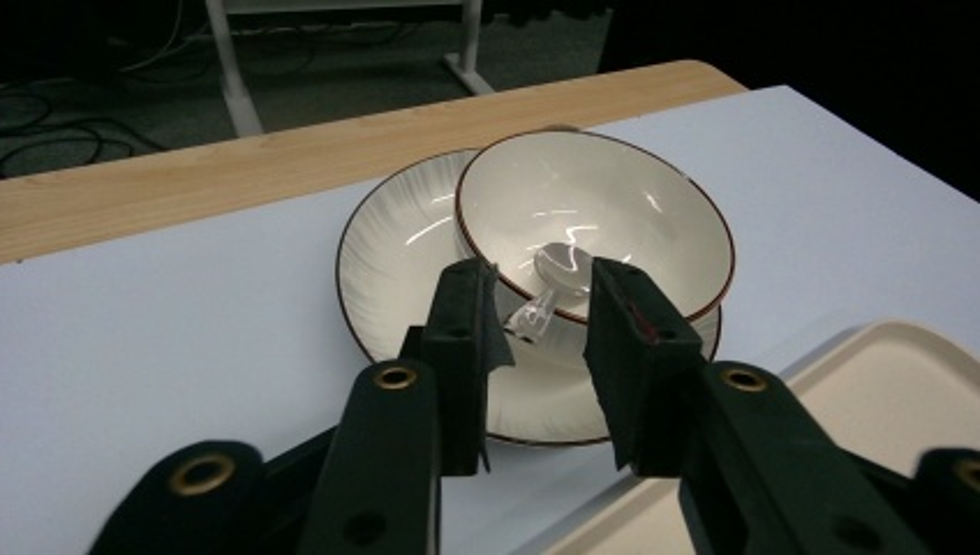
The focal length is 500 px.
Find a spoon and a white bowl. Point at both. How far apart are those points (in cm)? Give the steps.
Spoon: at (562, 262), depth ≈ 23.4 cm
White bowl: at (569, 188), depth ≈ 24.1 cm
Difference across the image ≈ 3.6 cm
Depth difference = 24.1 - 23.4 = 0.7 cm
Straight-line distance = sqrt(difference across the image^2 + depth difference^2) = sqrt(3.6^2 + 0.7^2) = 3.7 cm
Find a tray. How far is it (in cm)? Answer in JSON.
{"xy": [888, 389], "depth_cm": 25.1}
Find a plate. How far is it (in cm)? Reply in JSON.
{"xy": [398, 239], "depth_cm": 25.8}
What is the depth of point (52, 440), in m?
0.188
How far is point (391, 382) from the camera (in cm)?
7.0
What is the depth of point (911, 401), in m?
0.249
